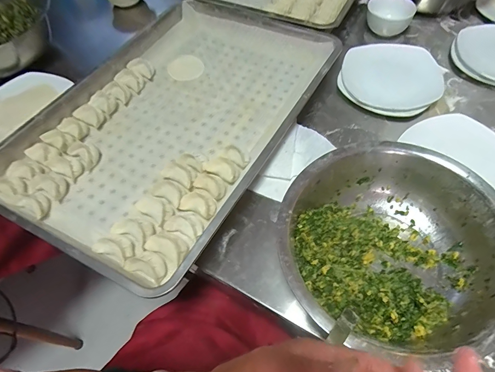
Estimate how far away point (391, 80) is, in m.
0.568
